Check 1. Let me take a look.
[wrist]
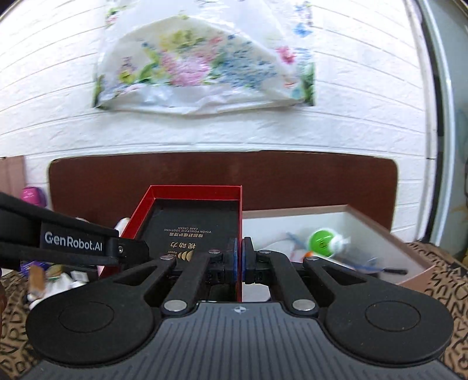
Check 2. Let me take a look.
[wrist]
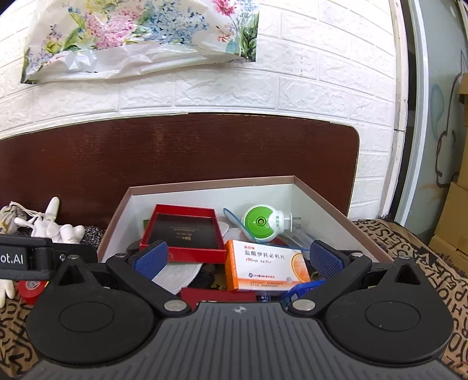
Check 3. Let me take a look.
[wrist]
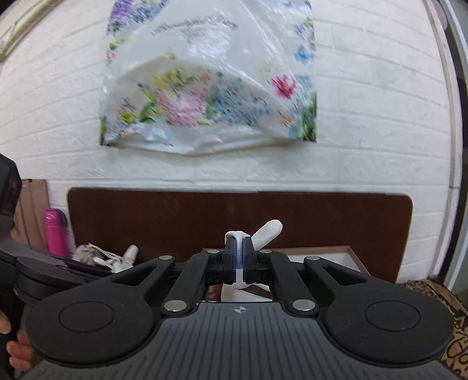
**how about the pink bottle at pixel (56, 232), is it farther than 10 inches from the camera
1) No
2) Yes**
2) Yes

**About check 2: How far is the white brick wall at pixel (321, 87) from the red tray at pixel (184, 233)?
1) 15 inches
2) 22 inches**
1) 15 inches

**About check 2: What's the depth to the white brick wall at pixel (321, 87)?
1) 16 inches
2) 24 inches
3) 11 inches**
1) 16 inches

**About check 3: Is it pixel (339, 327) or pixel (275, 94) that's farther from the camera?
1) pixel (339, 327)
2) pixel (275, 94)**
2) pixel (275, 94)

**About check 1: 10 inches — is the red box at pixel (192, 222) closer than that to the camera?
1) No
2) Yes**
2) Yes

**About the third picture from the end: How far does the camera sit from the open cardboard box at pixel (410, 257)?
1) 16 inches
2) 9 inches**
2) 9 inches

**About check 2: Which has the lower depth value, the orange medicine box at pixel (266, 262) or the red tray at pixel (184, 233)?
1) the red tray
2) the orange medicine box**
2) the orange medicine box

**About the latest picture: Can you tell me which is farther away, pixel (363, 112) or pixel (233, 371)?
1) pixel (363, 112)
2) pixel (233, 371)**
1) pixel (363, 112)

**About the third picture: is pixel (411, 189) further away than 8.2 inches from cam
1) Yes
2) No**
1) Yes

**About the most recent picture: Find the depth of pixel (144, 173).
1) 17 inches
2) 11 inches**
1) 17 inches

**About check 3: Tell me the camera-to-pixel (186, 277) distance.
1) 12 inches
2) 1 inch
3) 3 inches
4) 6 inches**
3) 3 inches

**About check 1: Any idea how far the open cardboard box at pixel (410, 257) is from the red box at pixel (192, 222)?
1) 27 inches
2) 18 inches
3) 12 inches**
3) 12 inches

